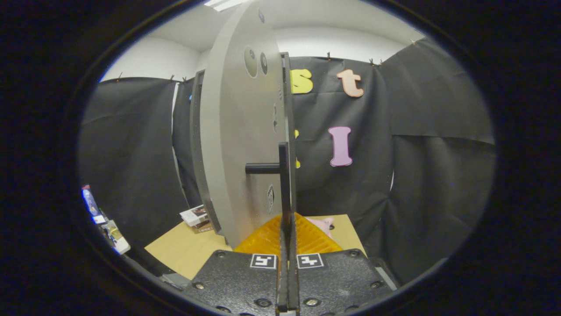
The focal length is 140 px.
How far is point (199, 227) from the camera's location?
0.654 m

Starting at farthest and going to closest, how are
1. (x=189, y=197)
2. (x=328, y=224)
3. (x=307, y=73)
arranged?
(x=189, y=197)
(x=307, y=73)
(x=328, y=224)

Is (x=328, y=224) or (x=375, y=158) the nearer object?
(x=328, y=224)

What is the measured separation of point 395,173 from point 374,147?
0.270 meters

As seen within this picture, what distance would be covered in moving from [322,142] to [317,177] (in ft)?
0.852

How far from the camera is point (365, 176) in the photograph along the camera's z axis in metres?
0.885

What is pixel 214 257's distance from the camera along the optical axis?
59mm

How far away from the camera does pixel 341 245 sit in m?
0.560

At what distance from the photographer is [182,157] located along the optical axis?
3.143ft

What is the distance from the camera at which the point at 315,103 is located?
86.1 cm

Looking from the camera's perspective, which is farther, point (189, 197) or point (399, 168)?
point (189, 197)

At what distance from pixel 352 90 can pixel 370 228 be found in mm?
1252

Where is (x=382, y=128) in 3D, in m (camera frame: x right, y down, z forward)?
(0.669, -0.278, 0.798)

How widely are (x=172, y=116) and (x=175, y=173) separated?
0.583 metres

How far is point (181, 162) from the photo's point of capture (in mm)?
966

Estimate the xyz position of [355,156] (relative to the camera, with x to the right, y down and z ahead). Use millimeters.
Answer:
(466, -58, 877)

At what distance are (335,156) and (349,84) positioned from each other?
59.9 centimetres

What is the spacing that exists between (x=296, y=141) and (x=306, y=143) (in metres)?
0.066

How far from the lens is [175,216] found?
0.899m

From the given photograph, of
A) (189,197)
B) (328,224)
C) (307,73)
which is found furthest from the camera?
(189,197)

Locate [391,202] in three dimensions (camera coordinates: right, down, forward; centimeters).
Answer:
(79.0, 33.2, 82.1)

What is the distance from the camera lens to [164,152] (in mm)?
870
